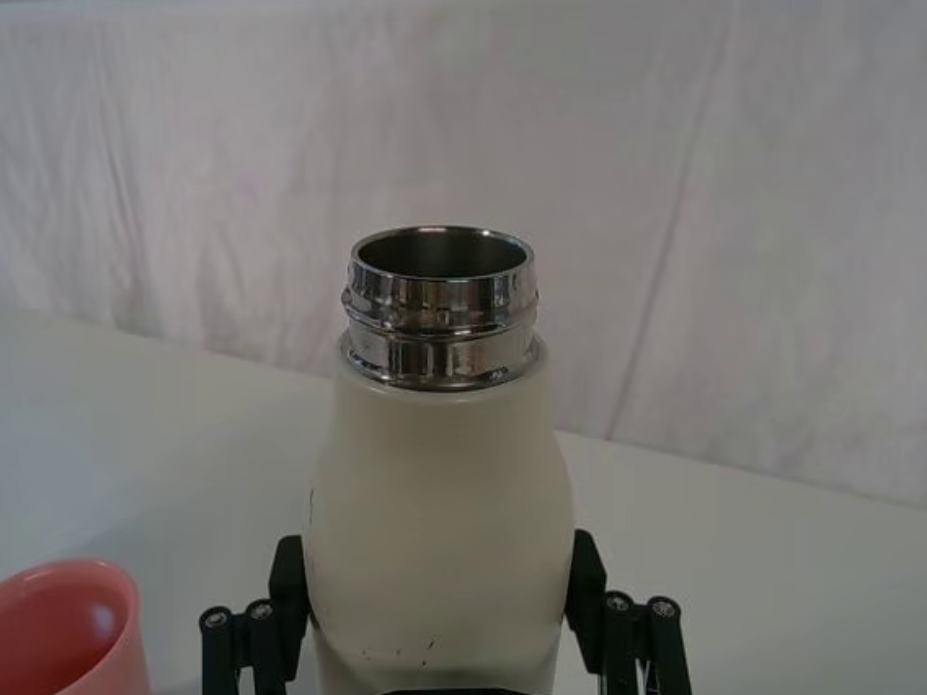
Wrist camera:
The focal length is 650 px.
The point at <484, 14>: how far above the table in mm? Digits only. 278
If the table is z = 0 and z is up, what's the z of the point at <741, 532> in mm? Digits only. 0
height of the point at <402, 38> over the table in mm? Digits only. 264
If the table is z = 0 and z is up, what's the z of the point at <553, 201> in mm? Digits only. 152
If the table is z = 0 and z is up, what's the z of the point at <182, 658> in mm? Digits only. 0
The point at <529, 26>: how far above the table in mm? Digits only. 269
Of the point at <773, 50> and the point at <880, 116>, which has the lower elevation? point at <880, 116>
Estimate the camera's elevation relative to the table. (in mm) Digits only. 273
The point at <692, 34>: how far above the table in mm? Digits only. 262
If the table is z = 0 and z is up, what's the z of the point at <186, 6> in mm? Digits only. 295
